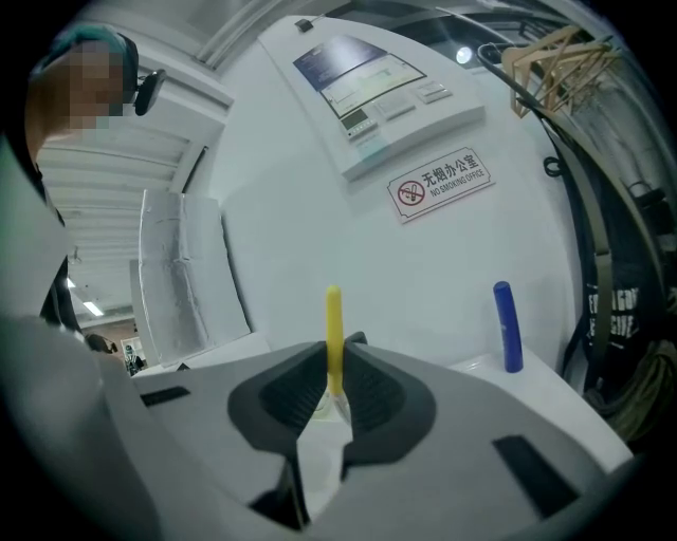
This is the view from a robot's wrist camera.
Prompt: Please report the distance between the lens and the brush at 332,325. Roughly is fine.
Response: Its depth is about 0.11 m.

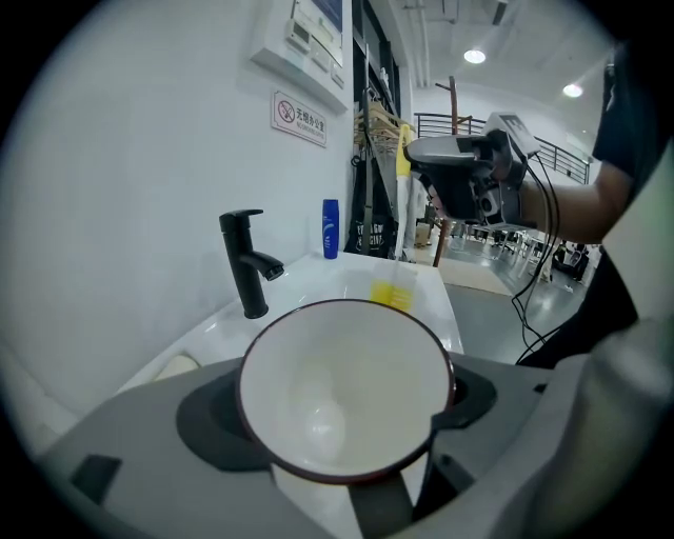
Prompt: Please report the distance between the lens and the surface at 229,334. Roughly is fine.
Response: Its depth is about 0.22 m.

